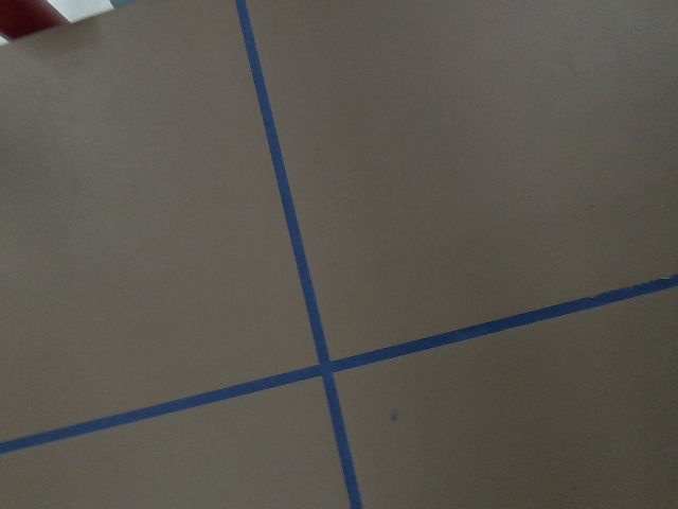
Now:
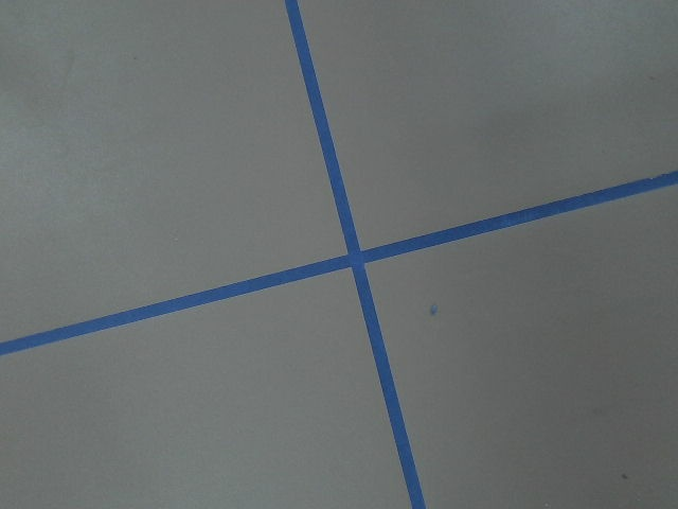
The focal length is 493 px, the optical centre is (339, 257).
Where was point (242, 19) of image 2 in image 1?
[195, 115]
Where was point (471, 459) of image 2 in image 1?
out of view
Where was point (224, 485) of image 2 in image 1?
out of view
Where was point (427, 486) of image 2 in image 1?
out of view
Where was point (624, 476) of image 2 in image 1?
out of view
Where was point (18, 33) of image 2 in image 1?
out of view
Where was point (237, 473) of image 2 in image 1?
out of view
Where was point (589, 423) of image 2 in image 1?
out of view
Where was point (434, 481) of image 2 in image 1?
out of view
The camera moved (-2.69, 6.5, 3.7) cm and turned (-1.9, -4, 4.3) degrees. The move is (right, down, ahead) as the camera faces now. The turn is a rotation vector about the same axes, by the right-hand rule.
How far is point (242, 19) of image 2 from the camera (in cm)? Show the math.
Match in image 1: (195, 115)
Lens distortion: small
With the camera's turn undone = (195, 115) rotated by (1.9, 4, -4.3) degrees = (220, 110)
Shift in y = 110 - 19 = 91 px
Pixels from centre = 110 - 257 = -147 px
Depth = (focal length * move down - pixels from centre * move ahead) / shift = (493 * 6.5 - (-147) * 3.7) / 91 = (3204.5 - (-543.9)) / 91 = 3748.4 / 91 = 41.2 cm
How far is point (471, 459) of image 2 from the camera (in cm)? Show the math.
Match in image 1: out of view, so can't triangulate
Estimated depth ≈ 37.5 cm
